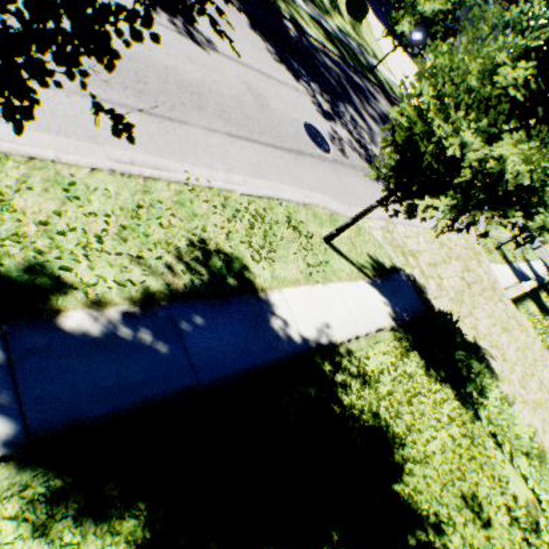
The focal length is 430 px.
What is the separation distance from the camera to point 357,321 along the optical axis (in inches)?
325

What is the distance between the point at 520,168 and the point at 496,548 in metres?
6.16

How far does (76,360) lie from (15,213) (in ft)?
5.44

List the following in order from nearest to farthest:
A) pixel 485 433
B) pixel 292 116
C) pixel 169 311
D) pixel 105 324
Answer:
pixel 105 324 < pixel 169 311 < pixel 485 433 < pixel 292 116

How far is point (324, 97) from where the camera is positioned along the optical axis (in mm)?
14333

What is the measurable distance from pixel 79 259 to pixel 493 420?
9205 millimetres

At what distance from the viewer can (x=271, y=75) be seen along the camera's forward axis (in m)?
11.9

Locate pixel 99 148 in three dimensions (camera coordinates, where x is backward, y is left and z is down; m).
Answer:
(-6.03, 2.36, -1.73)

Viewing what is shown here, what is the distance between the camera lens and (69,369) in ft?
13.8

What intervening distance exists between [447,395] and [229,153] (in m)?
6.83

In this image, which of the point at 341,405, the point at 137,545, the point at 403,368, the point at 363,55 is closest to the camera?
the point at 137,545

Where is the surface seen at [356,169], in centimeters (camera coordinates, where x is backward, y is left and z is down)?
(-1292, -258, -324)

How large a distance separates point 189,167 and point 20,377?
171 inches

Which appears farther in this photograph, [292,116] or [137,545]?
[292,116]

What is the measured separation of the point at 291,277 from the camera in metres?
7.43

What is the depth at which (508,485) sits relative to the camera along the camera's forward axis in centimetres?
818

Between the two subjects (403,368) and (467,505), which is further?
(403,368)

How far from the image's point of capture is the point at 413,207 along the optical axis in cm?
738

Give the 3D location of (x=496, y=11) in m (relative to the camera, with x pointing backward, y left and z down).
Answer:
(-6.59, -3.64, -4.30)

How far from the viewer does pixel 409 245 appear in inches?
504

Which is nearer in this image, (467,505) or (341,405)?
(341,405)

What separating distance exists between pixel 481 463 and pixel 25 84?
9.07 metres

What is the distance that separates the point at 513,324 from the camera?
16552 mm
